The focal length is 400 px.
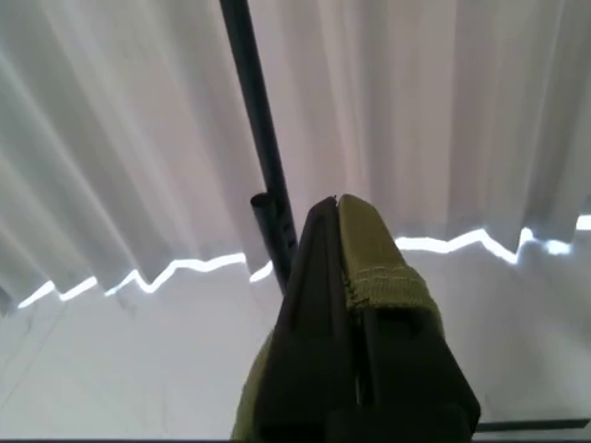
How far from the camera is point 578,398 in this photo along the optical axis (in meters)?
0.886

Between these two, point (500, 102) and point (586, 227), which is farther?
point (586, 227)

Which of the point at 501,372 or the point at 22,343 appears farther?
the point at 22,343

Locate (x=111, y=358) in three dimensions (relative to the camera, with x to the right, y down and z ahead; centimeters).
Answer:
(-55.3, 41.4, 120.6)

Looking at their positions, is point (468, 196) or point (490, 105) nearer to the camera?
point (490, 105)

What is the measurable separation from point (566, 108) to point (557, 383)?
67.4 centimetres

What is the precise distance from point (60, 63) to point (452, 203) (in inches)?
45.06

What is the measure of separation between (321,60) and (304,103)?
0.394ft

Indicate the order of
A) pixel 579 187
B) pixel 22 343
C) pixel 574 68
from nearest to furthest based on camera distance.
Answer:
pixel 574 68 → pixel 579 187 → pixel 22 343

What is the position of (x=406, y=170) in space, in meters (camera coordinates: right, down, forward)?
(0.328, -0.149, 1.171)

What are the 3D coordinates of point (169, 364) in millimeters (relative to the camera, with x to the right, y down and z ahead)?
(-362, 413, 1151)

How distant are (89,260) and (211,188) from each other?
1.689 ft

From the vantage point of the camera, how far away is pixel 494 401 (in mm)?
914

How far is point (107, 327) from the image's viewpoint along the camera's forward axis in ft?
4.264

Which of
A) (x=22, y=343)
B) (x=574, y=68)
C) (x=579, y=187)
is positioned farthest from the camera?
(x=22, y=343)

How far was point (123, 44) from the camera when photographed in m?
0.978

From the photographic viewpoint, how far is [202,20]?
93.4cm

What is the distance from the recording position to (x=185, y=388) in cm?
108.6

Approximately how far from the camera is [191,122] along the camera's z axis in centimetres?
109.9

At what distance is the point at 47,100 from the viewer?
3.463ft

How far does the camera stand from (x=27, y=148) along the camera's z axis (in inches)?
44.83

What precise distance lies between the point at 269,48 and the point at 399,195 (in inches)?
22.65

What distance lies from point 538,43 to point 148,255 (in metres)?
1.288
